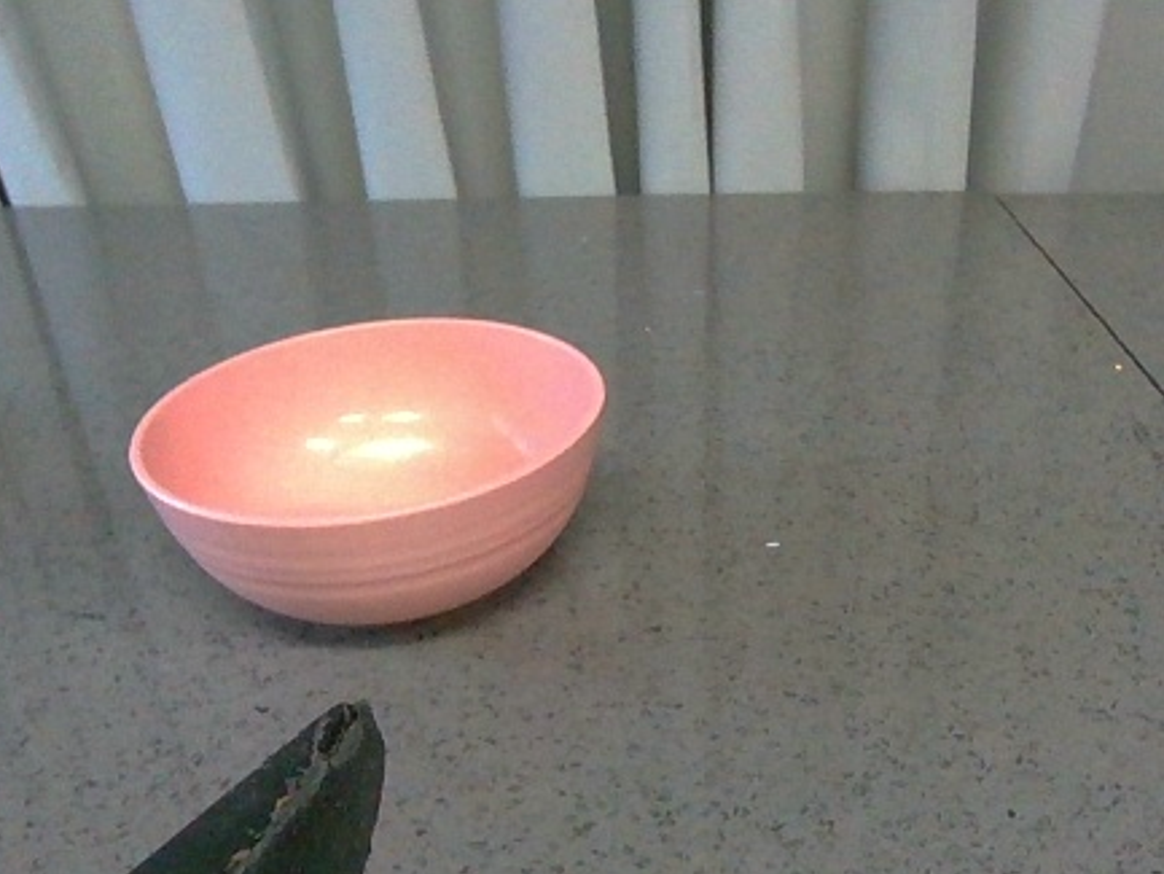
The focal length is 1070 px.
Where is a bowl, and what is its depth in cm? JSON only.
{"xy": [375, 474], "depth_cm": 37.7}
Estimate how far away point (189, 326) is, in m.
0.530
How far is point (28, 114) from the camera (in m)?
0.703
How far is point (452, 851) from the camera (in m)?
0.244
